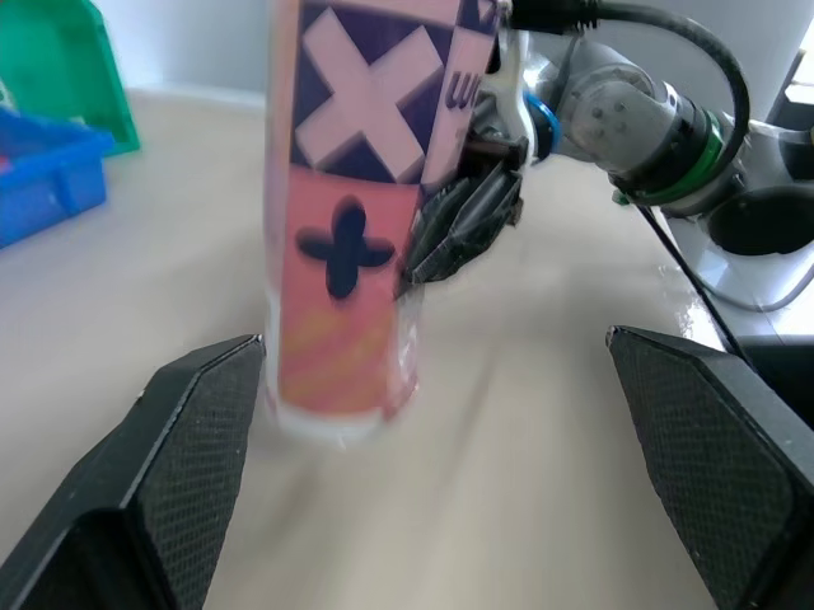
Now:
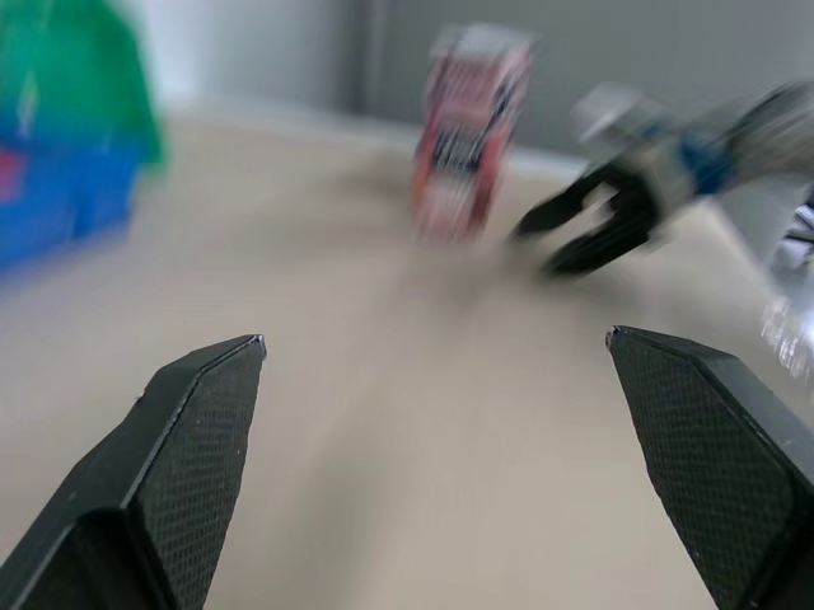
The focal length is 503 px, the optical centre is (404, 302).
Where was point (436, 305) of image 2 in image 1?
hidden
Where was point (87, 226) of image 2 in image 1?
[68, 202]
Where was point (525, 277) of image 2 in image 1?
hidden
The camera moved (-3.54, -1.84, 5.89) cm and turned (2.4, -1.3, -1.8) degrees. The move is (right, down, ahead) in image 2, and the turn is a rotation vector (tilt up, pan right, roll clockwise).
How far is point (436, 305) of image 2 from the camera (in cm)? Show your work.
Match in image 1: hidden, so can't triangulate
Depth ≈ 32.4 cm
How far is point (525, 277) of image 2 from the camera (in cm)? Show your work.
Match in image 1: hidden, so can't triangulate
Depth ≈ 36.9 cm
